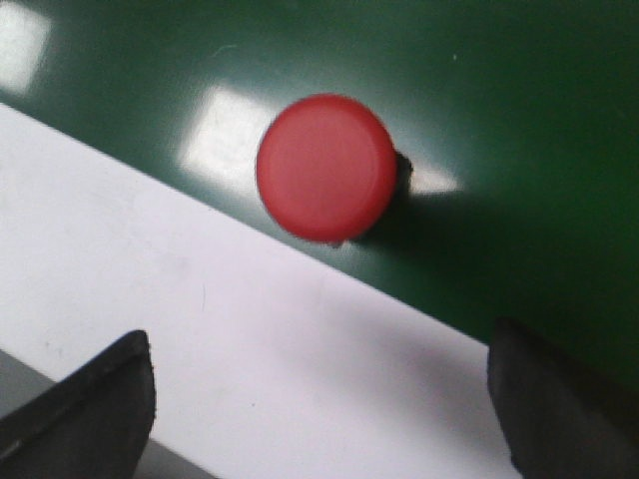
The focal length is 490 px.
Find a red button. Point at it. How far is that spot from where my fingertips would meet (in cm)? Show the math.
Where the fingertips would meet: pixel (329, 362), depth ≈ 11.7 cm
Red button: pixel (326, 165), depth ≈ 10.2 cm
Ahead = object depth - fingertip depth = 10.2 - 11.7 = -1.5 cm
Right of the fingertips ≈ -0.1 cm
Down from the fingertips ≈ -4.5 cm
Straight-line distance = √(ahead² + right² + down²) = √((-1.5)² + (-0.1)² + (-4.5)²) = 4.7 cm
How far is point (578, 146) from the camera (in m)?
0.182
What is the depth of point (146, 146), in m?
0.219
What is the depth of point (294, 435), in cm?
28.0
